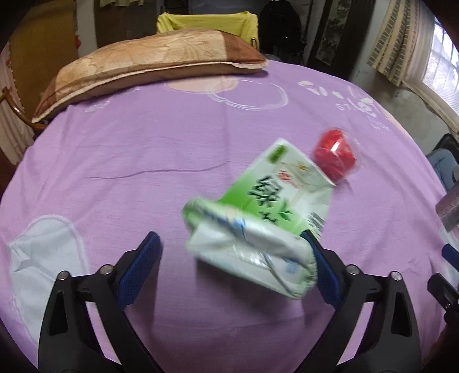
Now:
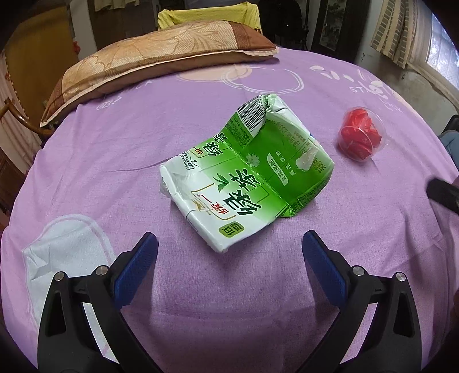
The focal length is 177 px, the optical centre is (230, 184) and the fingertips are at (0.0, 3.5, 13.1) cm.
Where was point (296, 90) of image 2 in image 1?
[279, 106]
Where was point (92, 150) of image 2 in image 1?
[76, 153]
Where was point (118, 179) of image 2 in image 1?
[95, 185]
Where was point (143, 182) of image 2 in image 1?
[116, 192]
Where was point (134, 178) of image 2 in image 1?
[109, 186]
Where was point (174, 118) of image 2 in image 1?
[153, 130]
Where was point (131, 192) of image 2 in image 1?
[105, 200]
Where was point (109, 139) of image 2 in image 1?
[92, 145]
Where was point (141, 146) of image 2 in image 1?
[120, 155]
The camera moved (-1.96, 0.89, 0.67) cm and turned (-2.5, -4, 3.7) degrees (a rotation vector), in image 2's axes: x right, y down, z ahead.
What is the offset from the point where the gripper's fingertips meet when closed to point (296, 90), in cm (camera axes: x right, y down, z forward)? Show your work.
In image 1: (279, 106)
Lens distortion: too large to triangulate
Depth by eye ≈ 24.4 cm
Right of the camera ≈ 10.8 cm
Down from the camera ≈ -15.2 cm
From the fingertips = (right, down, depth) - fingertips = (10.8, -15.2, 24.4) - (0.0, 3.5, 13.1) = (10.8, -18.7, 11.3) cm
Is that point where the fingertips would close? no
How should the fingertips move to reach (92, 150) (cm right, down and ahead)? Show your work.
In image 1: (76, 153)
Lens distortion: too large to triangulate
Depth by eye ≈ 17.4 cm
Right of the camera ≈ -17.7 cm
Down from the camera ≈ -4.4 cm
From the fingertips = (right, down, depth) - fingertips = (-17.7, -4.4, 17.4) - (0.0, 3.5, 13.1) = (-17.7, -7.9, 4.3) cm
Is that point where the fingertips would close? no
